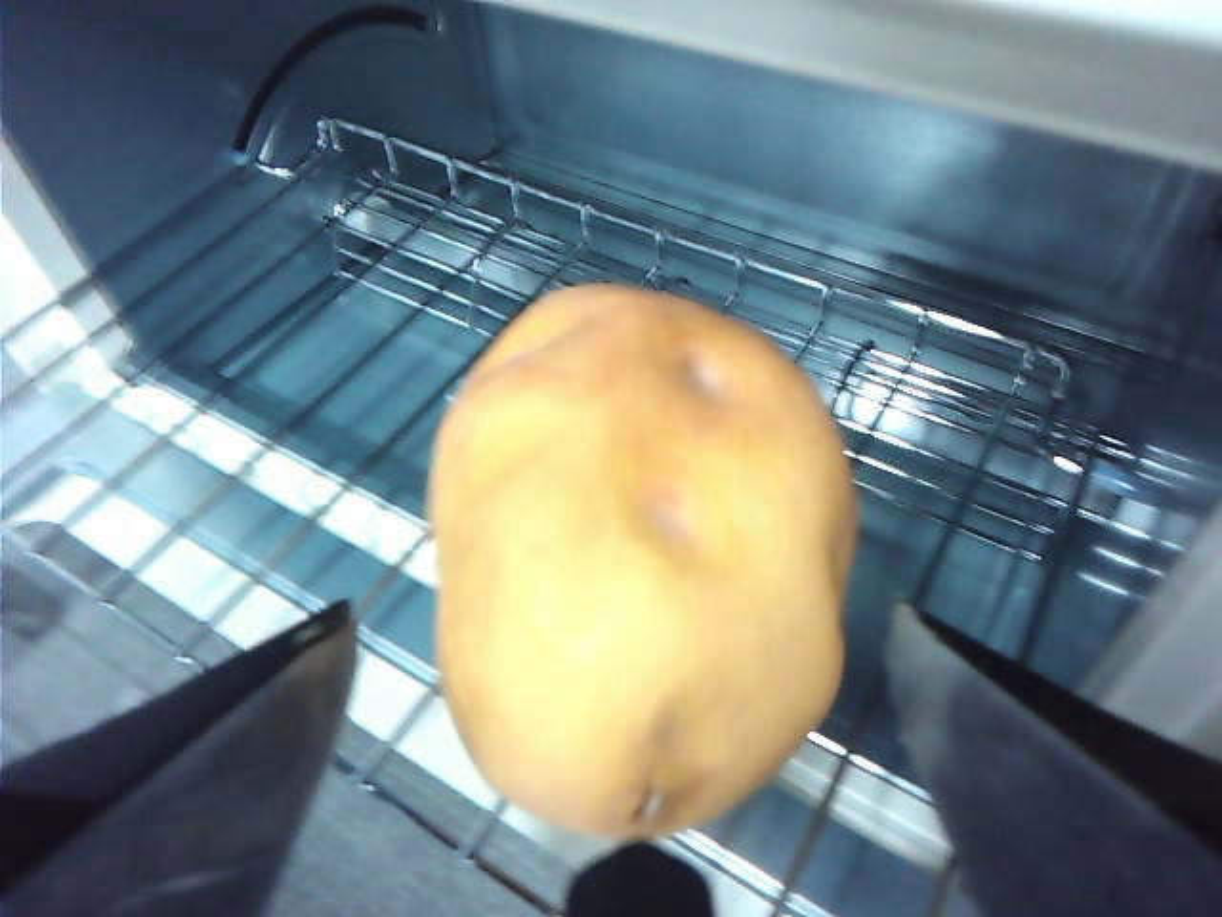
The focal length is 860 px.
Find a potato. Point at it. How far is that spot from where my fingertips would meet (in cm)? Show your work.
Where the fingertips would meet: at (625, 621), depth ≈ 13.4 cm
Potato: at (646, 558), depth ≈ 10.9 cm
Ahead = object depth - fingertip depth = 10.9 - 13.4 = -2.5 cm
Right of the fingertips ≈ 0.3 cm
Down from the fingertips ≈ -1.3 cm
Total distance = √(ahead² + right² + down²) = √((-2.5)² + 0.3² + (-1.3)²) = 2.8 cm
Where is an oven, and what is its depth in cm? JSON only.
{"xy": [800, 134], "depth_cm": 30.3}
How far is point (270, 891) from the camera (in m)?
0.106
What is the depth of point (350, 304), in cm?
30.9
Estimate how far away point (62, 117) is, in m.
0.217
